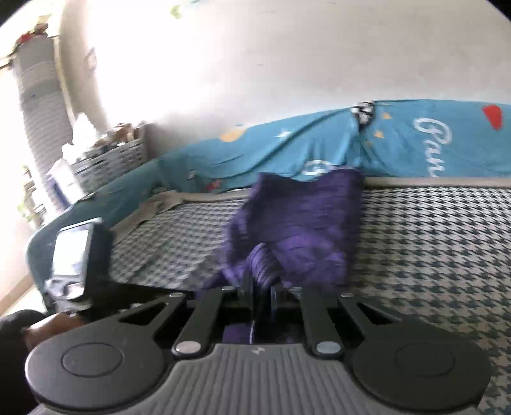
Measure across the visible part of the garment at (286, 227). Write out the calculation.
Real size ≈ 19.3 cm
Opposite edges: (228, 226), (358, 230)
Size in the image = √((358 - 228)² + (230 - 226)²) = 130 px
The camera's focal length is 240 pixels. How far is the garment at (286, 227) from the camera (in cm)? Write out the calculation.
Distance = focal length × real size / size in the image = 240 × 19.3 / 130 = 35.6 cm
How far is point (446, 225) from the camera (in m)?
0.256
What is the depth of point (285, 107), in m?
0.621
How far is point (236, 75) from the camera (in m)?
0.635
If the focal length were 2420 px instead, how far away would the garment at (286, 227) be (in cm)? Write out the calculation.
Distance = focal length × real size / size in the image = 2420 × 19.3 / 130 = 359.3 cm
